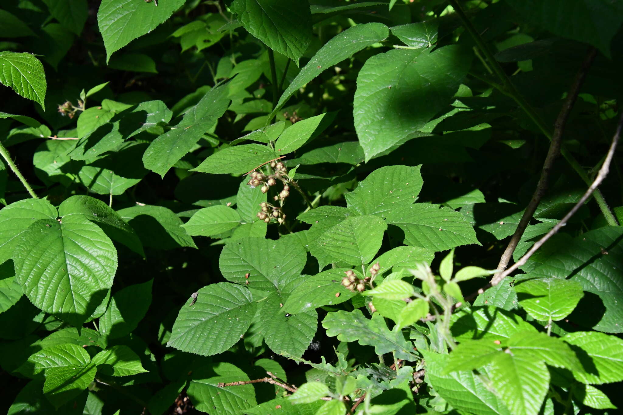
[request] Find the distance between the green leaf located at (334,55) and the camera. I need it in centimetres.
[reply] 50.2 cm.
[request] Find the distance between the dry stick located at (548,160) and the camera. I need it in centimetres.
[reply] 49.0 cm.
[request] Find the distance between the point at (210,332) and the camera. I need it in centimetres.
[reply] 56.3 cm.
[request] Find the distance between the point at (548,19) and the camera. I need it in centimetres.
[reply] 42.3 cm.
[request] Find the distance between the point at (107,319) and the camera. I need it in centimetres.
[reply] 65.2 cm.
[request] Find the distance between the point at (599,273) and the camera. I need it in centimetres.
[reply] 49.5 cm.
